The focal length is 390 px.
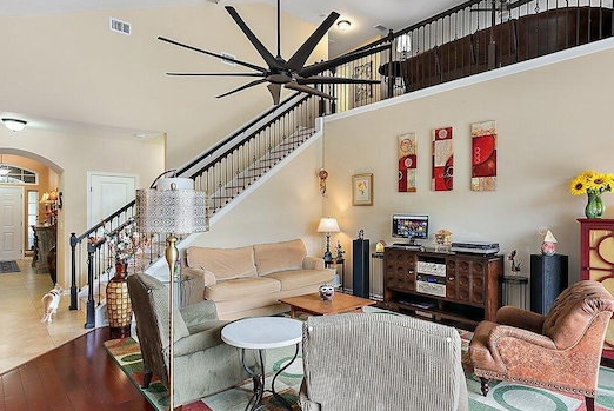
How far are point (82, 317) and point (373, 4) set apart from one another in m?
7.48

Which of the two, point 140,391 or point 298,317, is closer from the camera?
point 140,391

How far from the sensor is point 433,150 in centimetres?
556

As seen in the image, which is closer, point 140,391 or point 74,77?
point 140,391

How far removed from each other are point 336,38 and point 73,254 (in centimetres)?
729

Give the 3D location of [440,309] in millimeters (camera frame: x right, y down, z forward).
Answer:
(1785, 1376, 5131)

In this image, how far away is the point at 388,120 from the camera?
6.22 m

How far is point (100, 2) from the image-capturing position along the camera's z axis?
587 centimetres

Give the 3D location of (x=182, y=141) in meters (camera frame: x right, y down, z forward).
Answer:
(-2.27, -1.18, 7.25)

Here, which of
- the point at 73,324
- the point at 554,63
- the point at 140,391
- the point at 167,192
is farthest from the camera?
the point at 73,324

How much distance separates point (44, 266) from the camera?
30.8 feet

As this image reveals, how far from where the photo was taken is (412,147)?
5846 mm

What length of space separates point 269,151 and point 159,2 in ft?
10.6

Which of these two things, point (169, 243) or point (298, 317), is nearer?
point (169, 243)

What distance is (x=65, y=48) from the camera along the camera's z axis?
5927 millimetres

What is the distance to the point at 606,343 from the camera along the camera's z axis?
3639 millimetres

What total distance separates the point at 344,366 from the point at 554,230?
364 cm

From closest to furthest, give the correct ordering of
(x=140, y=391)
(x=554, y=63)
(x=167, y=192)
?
(x=167, y=192)
(x=140, y=391)
(x=554, y=63)

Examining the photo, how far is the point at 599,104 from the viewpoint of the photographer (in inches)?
156

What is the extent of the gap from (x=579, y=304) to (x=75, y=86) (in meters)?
6.89

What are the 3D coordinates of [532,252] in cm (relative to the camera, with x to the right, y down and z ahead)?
(271, 56, 454)

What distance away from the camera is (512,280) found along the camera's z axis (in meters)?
4.52

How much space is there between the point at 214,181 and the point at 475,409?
5.97m
